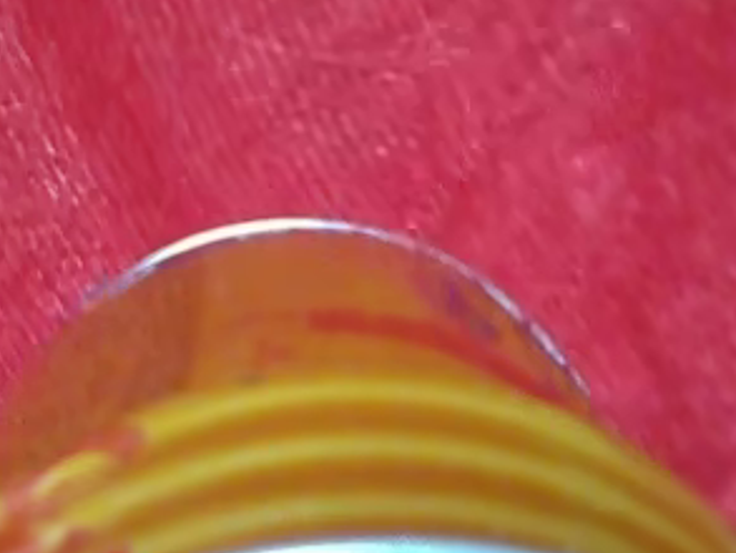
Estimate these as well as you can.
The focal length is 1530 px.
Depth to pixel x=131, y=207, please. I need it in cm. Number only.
27.3
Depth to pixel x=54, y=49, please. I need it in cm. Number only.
26.5
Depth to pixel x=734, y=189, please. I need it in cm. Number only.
28.1
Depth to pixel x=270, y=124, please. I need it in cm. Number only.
27.1
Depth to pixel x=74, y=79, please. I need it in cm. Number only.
26.6
